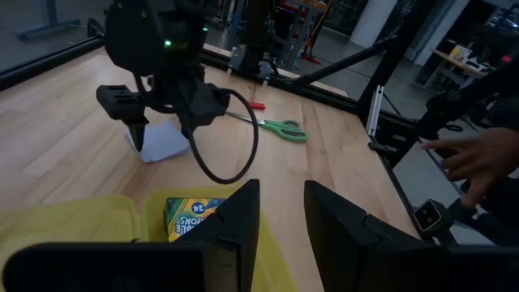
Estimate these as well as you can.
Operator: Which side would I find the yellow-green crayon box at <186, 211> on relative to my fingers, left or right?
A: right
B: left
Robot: B
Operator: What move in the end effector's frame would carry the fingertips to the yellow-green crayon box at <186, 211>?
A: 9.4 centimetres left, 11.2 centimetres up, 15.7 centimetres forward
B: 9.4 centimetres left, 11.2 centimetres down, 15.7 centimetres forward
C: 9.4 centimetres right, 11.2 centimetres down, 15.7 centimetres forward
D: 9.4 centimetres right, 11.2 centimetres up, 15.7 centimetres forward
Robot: B
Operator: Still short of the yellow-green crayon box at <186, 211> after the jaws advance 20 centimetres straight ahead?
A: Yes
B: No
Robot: B
